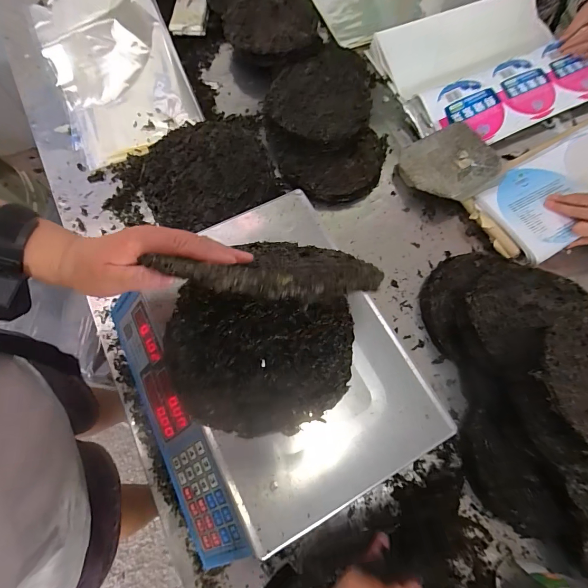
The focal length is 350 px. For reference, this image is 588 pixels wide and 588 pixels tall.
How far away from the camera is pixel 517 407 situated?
449 millimetres

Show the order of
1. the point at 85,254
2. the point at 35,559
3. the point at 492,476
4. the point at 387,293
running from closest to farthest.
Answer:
the point at 85,254
the point at 35,559
the point at 492,476
the point at 387,293

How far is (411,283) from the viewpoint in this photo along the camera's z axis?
0.607 m

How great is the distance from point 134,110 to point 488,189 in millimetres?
693

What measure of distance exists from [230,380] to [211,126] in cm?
42.0

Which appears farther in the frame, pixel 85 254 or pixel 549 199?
pixel 549 199

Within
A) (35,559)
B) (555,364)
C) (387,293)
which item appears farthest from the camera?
(387,293)

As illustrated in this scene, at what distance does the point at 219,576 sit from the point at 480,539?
0.356 meters

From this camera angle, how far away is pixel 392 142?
2.334 ft

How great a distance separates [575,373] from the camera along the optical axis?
407mm

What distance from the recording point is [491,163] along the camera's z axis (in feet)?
2.008

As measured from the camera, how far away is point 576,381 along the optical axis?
0.402 metres

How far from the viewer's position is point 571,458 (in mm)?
412

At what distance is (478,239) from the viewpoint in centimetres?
64.6

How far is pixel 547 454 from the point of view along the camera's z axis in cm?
42.9

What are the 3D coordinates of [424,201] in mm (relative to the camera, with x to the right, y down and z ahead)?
(248, -177, 663)

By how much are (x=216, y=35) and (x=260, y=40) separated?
0.131 meters

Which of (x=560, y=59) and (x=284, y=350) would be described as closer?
(x=284, y=350)

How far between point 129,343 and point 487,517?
54.8 cm

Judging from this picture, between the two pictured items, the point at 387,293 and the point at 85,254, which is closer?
the point at 85,254

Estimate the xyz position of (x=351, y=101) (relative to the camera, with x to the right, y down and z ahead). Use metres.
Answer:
(0.107, -0.356, 0.643)

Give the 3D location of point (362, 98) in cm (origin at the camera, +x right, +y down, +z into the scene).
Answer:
(12.9, -36.8, 65.6)

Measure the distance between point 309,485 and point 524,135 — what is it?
82.4cm
